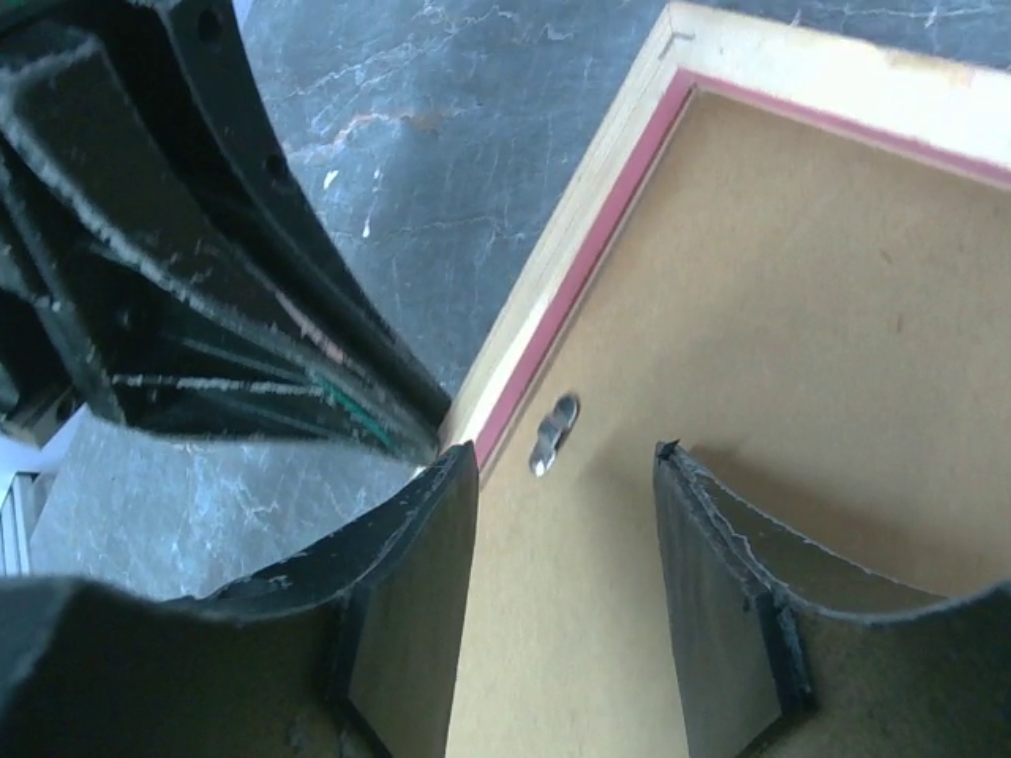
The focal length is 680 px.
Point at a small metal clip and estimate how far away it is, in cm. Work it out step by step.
Position in the image: (553, 430)
Edge pixels: (532, 471), (572, 394)
Apparent size = sqrt((572 - 532)**2 + (471 - 394)**2) = 87 px
Physical size ~ 2.3 cm
Distance = focal length * physical size / apparent size = 680 * 2.3 / 87 = 18.0 cm
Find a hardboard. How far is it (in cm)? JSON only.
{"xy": [940, 362], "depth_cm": 12.4}
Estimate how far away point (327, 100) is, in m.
0.32
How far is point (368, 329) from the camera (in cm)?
17.1
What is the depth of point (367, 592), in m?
0.07
